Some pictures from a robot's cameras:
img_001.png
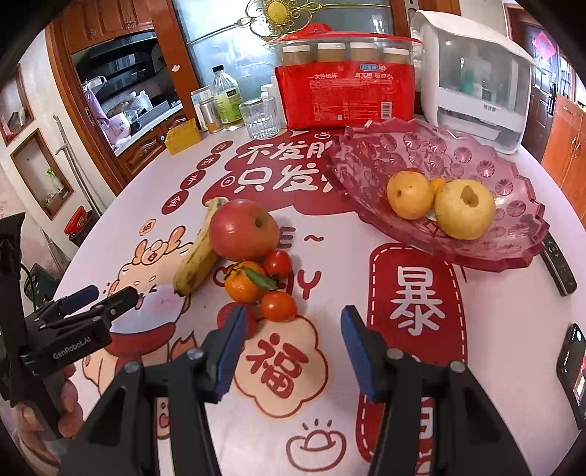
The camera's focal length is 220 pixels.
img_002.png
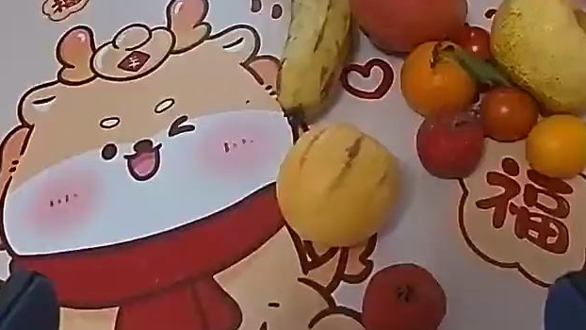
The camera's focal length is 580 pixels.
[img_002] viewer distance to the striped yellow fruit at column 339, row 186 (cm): 23
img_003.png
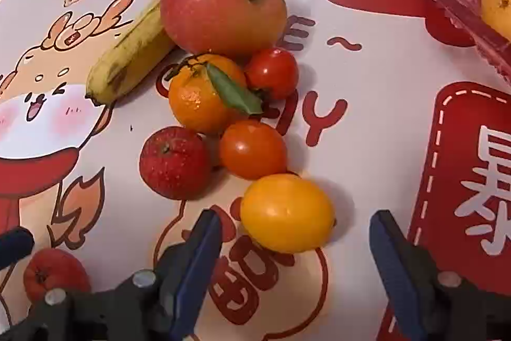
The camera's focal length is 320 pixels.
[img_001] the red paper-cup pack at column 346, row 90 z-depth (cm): 35
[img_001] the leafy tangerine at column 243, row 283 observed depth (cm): 19
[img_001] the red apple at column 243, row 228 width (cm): 7
